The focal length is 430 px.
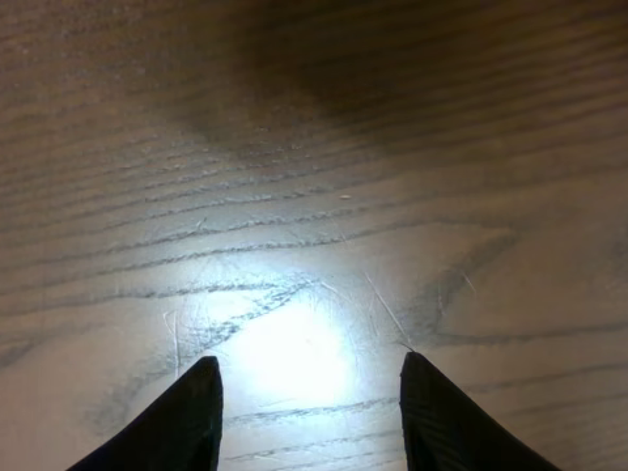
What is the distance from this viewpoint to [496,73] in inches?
5.82

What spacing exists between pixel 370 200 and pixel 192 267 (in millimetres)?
72

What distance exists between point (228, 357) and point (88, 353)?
0.186 ft

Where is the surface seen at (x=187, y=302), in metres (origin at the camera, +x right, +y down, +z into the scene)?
(-0.050, 0.027, 0.167)

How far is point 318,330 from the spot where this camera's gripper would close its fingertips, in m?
0.080

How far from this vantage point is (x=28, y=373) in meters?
0.173

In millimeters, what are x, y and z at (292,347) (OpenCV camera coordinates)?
(-9, 46, 176)

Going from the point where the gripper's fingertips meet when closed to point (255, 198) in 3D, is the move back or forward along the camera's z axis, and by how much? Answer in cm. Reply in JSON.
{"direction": "forward", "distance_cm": 6.1}

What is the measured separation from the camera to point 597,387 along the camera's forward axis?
0.192 metres

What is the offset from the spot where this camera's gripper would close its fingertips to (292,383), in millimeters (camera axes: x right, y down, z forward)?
(-8, 29, 87)

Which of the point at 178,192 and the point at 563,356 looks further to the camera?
the point at 563,356

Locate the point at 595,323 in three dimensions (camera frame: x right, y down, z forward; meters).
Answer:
(0.121, 0.038, 0.182)

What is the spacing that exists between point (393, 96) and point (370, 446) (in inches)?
6.02

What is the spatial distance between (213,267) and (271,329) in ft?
0.114

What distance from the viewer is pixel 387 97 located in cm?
14.8

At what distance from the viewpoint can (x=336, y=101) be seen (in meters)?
0.147

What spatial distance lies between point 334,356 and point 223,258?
63mm

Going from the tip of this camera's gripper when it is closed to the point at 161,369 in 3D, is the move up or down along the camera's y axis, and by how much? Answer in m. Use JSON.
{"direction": "down", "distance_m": 0.021}

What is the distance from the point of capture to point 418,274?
0.169 m

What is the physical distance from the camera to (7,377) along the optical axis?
172 mm

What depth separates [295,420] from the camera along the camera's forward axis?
18.8cm

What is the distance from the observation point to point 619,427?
0.200 meters

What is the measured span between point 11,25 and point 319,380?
171 mm

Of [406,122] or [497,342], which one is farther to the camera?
[497,342]
